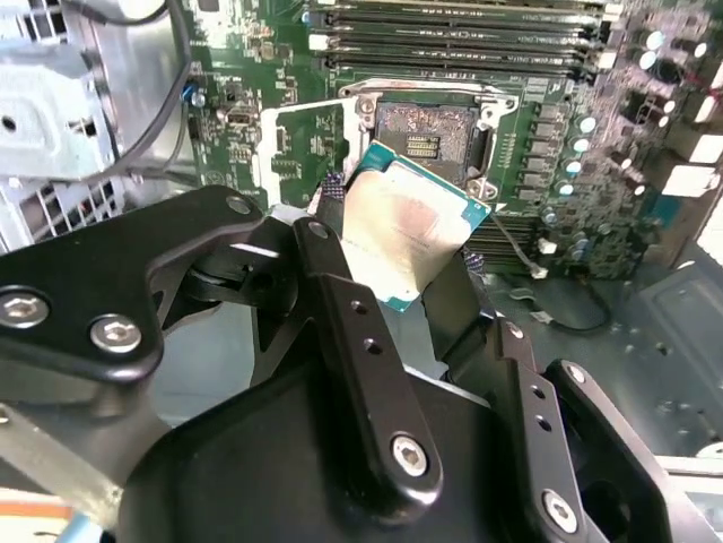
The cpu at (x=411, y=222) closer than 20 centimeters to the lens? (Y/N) Y
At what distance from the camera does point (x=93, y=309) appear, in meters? 0.064
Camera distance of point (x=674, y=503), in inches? 3.2
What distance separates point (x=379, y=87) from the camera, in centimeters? 25.3
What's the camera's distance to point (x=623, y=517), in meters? 0.085
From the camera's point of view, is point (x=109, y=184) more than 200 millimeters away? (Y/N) Y
